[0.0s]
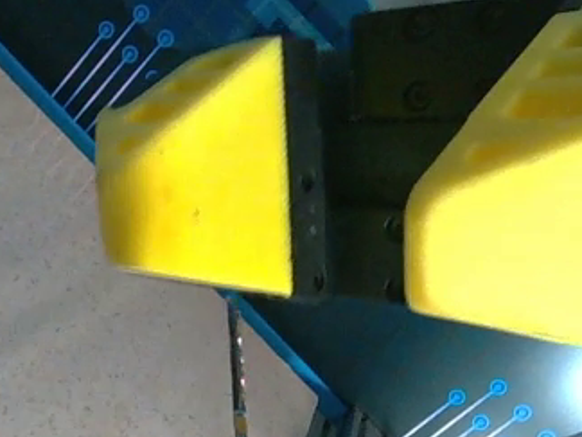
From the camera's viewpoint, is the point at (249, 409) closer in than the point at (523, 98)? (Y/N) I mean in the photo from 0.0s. N
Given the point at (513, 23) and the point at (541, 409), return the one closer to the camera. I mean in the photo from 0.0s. The point at (513, 23) sits closer.
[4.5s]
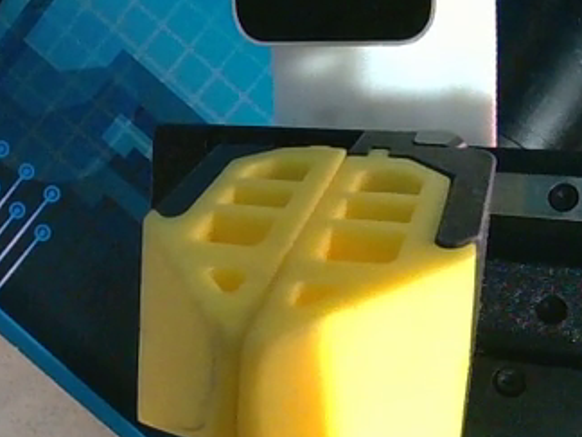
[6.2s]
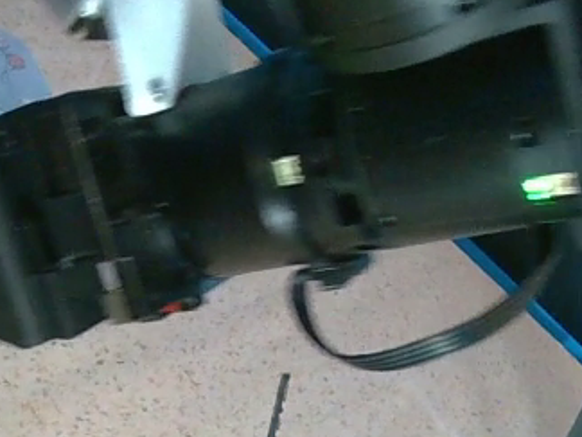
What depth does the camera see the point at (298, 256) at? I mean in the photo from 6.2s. The point at (298, 256) sits about 18.2 cm away.
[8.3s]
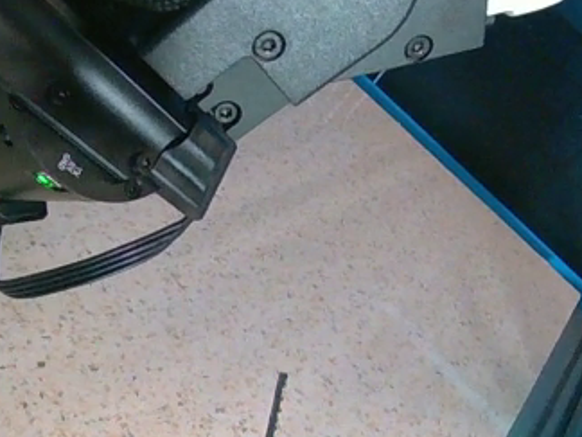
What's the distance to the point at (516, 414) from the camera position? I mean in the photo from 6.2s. It's 56.4 cm away.
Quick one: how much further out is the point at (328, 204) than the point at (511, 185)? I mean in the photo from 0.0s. Roughly 9.2 cm farther from the camera.
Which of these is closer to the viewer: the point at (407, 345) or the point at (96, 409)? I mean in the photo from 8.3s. The point at (96, 409) is in front.
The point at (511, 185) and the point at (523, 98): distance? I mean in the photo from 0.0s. It's about 2.2 cm.
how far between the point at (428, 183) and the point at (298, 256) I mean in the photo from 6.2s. I get 4.1 cm.
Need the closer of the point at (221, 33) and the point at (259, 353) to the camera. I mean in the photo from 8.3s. The point at (221, 33) is the nearer one.
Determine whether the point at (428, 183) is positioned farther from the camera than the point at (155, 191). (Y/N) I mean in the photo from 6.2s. N
